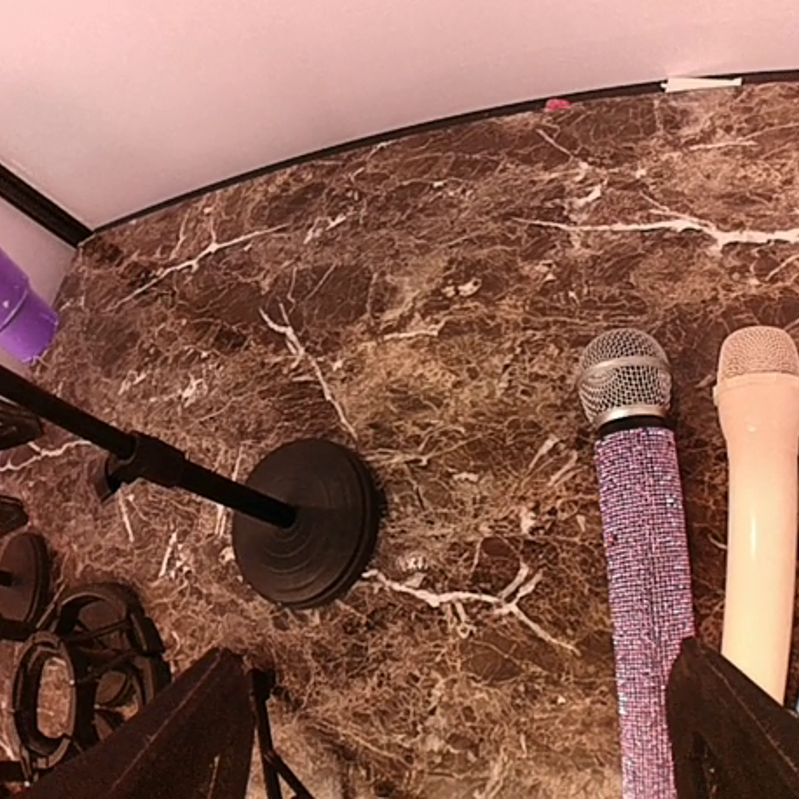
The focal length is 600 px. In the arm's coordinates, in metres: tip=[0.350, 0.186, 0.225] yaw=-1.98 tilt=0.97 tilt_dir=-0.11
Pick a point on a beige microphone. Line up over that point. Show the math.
Beige microphone: at (763, 388)
Spot straight below the gripper: (619, 661)
Gap right in the image ≈ 0.081 m
Gap up in the image ≈ 0.114 m
Image right, in the arm's axes = (cos(yaw), sin(yaw)) = (cos(-1.98), sin(-1.98)) = (-0.398, -0.917)
Image up, in the arm's axes = (-sin(yaw), cos(yaw)) = (0.917, -0.398)
Move = gap right × image right + gap up × image up = 0.081 × (-0.398, -0.917) + 0.114 × (0.917, -0.398) = (0.072, -0.120) m
Goal = tip + move = (0.350, 0.186) + (0.072, -0.120) = (0.422, 0.066) m
Distance to move = √(0.072² + (-0.120)²) = 0.140 m
Lined up before the move (within 0.02 m)? 0.140 ≥ 0.02, so no
